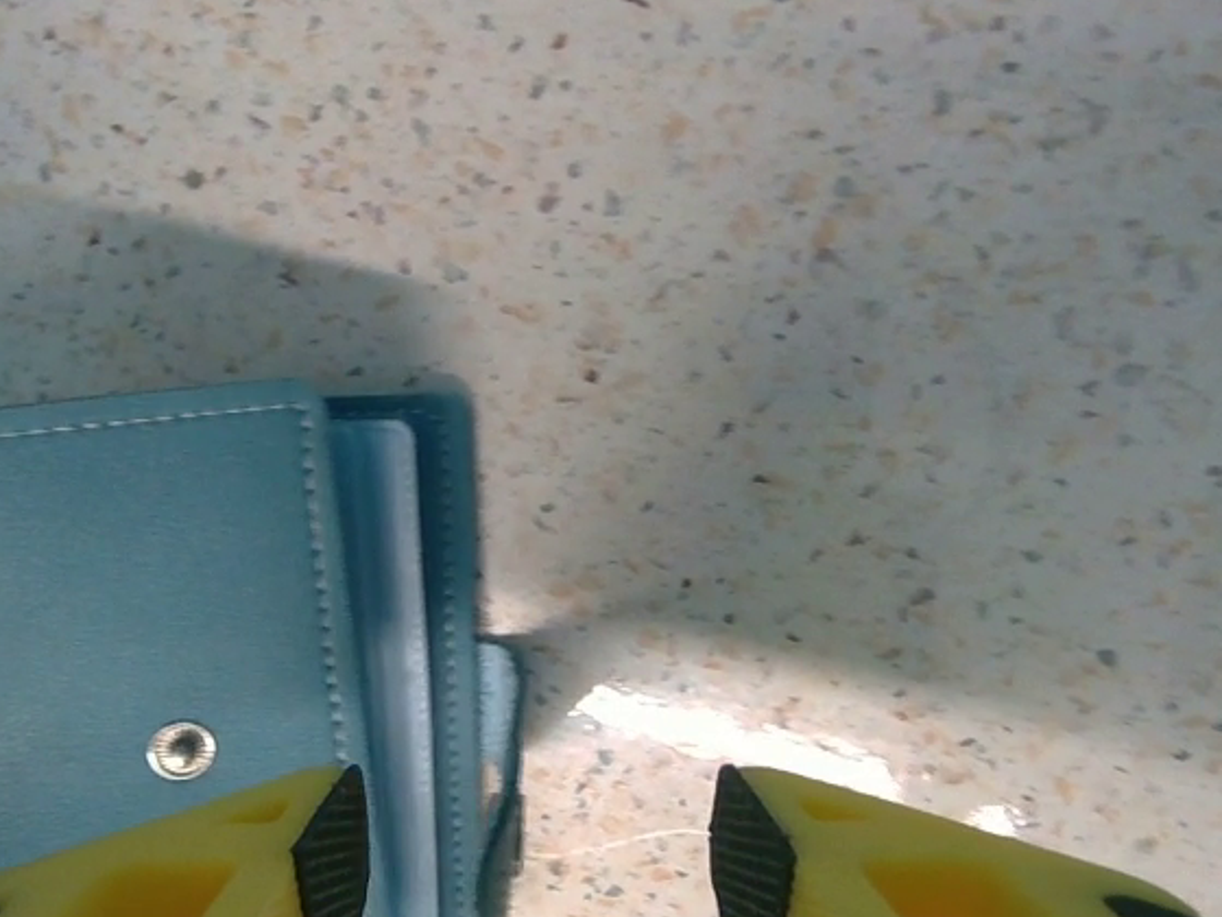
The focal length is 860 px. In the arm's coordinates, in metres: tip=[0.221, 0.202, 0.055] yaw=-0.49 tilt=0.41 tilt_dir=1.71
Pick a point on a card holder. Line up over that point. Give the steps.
Card holder: pixel (88, 592)
Spot straight below the gripper: (611, 664)
Error right in the picture ≈ -0.066 m
Error up in the picture ≈ 0.018 m
Picture right, in the arm's axes = (cos(yaw), sin(yaw)) = (cos(-0.49), sin(-0.49)) = (0.882, -0.471)
Picture up, in the arm's axes = (-sin(yaw), cos(yaw)) = (0.471, 0.882)
Move = error right * picture right + error up * picture up = -0.066 * (0.882, -0.471) + 0.018 * (0.471, 0.882) = (-0.050, 0.047) m
Goal = tip + move = (0.221, 0.202) + (-0.050, 0.047) = (0.171, 0.249) m
Distance to move = sqrt((-0.050)^2 + 0.047^2) = 0.069 m
Lined up before moving (within 0.02 m)? 0.069 >= 0.02, so no
